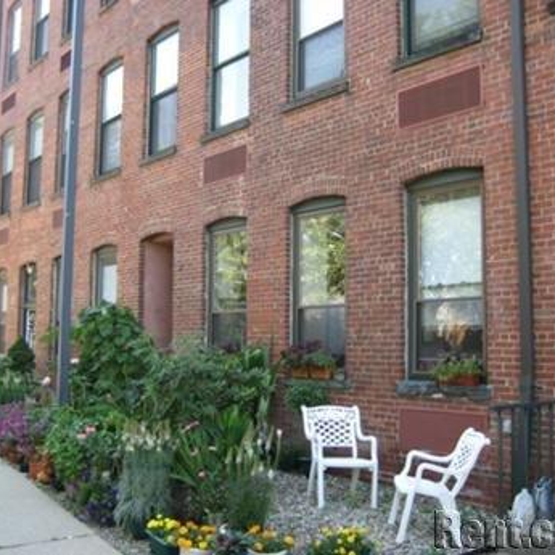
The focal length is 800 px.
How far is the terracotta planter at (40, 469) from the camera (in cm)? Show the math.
Edges: (44, 454), (44, 484)
Actual size ~ 30.7 cm
Apparent size = 484 - 454 = 30 px
Depth = focal length * actual size / apparent size = 800 * 30.7 / 30 = 818.7 cm
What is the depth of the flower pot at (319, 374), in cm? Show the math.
Edges: (309, 372), (332, 374)
Actual size ~ 27.8 cm
Apparent size = sqrt((332 - 309)**2 + (374 - 372)**2) = 23 px
Depth = focal length * actual size / apparent size = 800 * 27.8 / 23 = 967.0 cm
